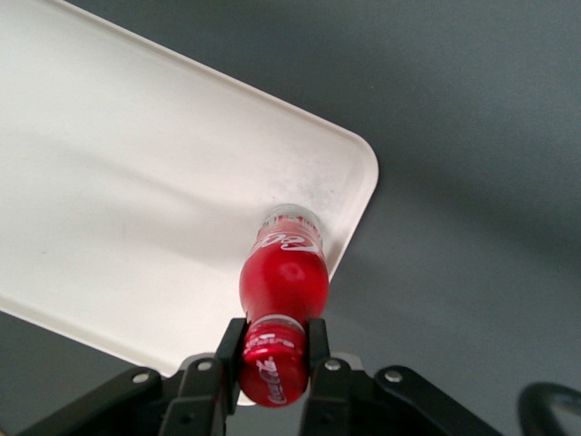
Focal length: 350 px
est. distance the spot at pixel (111, 359) to the bottle @ (281, 278) (cm): 26.0
point-to-point distance the spot at pixel (436, 63)–the spot at pixel (99, 102) (cm): 28.1
the spot at pixel (436, 63) vs the bottle @ (281, 278) nearer: bottle @ (281, 278)
the spot at pixel (111, 359) distance to camera (cm): 32.8
camera range to the spot at pixel (108, 118) (cm): 29.1
